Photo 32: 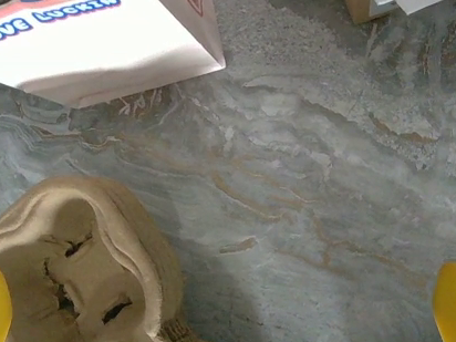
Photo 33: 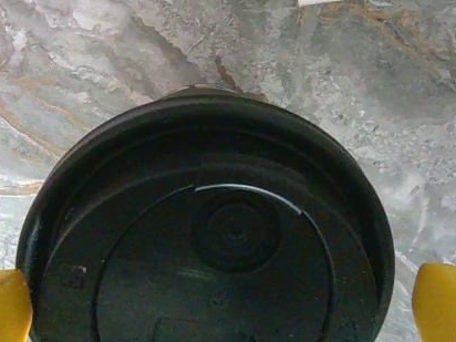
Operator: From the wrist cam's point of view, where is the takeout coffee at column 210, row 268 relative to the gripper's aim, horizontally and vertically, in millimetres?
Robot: left by 2 mm / up by 10 mm
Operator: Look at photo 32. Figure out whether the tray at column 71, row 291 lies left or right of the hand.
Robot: left
